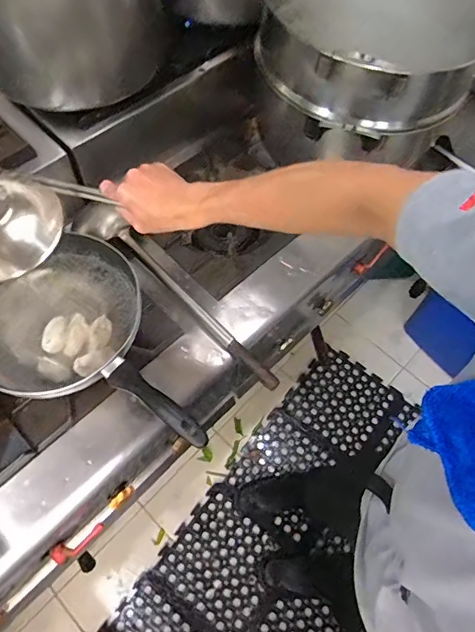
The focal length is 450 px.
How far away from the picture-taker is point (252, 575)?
4.094 ft

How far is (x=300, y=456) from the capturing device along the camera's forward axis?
139.1cm

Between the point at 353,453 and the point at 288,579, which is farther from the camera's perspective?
the point at 353,453

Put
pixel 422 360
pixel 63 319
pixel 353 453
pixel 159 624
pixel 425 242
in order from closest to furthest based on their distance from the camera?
1. pixel 425 242
2. pixel 63 319
3. pixel 159 624
4. pixel 353 453
5. pixel 422 360

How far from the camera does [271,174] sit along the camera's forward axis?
454mm

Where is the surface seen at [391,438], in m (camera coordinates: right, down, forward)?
(0.493, 0.394, 1.429)

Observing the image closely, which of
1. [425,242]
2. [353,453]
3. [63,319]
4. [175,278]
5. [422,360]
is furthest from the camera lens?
[422,360]

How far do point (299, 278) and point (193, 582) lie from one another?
0.916 m

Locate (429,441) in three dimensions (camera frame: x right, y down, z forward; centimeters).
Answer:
(12.1, 7.9, 28.1)

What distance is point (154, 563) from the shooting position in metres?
1.243

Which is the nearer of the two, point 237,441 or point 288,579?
point 288,579

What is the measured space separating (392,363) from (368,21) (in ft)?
3.354

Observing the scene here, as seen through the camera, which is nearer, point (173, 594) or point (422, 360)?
point (173, 594)

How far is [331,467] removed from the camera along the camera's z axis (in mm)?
1377

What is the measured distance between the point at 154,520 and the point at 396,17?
1433mm

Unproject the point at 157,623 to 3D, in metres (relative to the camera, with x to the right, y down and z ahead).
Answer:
(-0.212, 0.816, 1.184)

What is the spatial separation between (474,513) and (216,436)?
47.65 inches

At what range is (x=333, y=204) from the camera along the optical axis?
1.386 feet

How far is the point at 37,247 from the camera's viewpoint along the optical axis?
0.669 meters

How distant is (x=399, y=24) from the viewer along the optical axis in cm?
103.4

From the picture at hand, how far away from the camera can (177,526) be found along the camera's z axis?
50.81 inches

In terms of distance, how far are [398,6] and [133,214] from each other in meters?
0.858

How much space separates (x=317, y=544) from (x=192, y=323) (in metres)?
0.862
